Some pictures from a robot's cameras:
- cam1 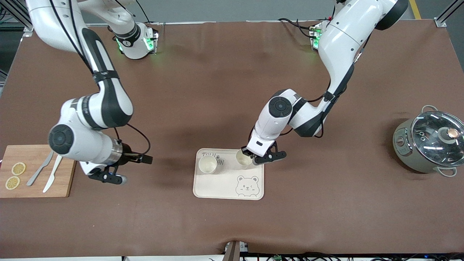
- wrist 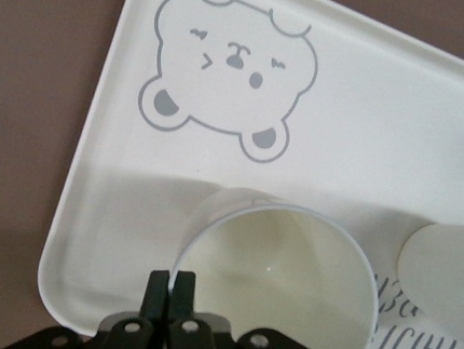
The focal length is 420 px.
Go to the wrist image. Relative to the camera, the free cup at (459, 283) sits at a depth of 231mm.
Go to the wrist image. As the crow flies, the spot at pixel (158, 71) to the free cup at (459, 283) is 196mm.
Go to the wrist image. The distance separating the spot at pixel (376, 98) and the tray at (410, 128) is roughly 31mm.
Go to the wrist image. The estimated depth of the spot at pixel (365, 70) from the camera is 267mm.
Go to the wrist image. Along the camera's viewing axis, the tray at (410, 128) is 280mm out.
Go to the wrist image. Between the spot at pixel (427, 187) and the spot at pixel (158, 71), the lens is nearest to the spot at pixel (158, 71).
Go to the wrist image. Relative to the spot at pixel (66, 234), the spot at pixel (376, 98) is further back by 52mm.
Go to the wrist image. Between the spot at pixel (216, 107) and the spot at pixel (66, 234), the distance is 109mm.
